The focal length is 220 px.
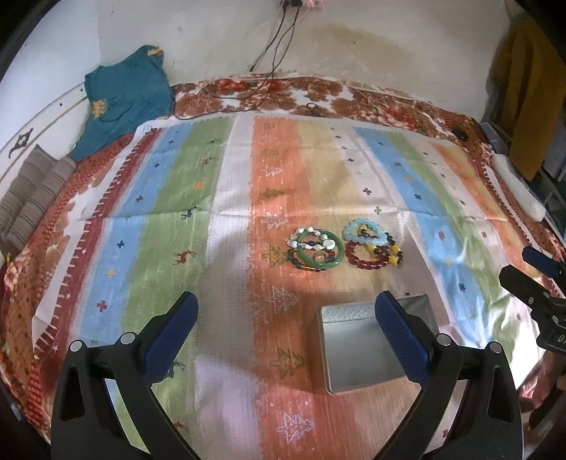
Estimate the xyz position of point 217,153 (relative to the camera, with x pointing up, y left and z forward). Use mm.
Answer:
(183, 158, 456)

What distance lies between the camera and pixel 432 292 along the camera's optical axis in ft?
0.903

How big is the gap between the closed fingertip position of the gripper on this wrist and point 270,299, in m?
0.146

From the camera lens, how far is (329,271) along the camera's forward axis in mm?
306

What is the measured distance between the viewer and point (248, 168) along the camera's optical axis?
0.428 metres

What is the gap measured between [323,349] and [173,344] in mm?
142

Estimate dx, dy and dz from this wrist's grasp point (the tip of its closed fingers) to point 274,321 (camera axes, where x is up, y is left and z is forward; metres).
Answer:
(-0.072, 0.014, 0.117)

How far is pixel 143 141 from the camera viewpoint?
1.657 feet

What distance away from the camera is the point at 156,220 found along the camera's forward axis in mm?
328

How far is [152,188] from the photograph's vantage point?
1.240ft

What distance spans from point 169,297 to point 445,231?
0.510 m

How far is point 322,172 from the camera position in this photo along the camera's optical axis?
0.443 m

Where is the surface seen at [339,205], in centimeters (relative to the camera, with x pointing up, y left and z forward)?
(4.9, -9.4, 38.0)

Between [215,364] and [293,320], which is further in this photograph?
[293,320]

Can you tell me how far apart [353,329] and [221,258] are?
20.2 cm

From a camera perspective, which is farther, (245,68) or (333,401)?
(245,68)

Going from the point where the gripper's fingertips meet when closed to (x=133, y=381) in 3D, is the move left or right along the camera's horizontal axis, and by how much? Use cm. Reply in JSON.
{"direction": "left", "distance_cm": 4.8}

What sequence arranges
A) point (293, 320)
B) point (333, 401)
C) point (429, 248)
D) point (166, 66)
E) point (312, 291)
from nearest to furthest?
point (333, 401), point (293, 320), point (312, 291), point (429, 248), point (166, 66)

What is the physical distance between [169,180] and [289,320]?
355mm

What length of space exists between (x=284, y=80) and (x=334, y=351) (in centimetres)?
94.3

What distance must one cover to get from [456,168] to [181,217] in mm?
832

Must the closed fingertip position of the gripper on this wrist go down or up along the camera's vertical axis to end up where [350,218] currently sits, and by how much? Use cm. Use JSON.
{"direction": "up", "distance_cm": 6.1}

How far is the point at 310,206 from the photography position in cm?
37.6

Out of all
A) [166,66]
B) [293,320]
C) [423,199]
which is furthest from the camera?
[166,66]

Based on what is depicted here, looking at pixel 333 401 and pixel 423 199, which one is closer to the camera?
pixel 333 401

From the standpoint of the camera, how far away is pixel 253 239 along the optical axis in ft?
1.069

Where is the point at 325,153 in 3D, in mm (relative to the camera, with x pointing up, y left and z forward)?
(190, -93, 491)
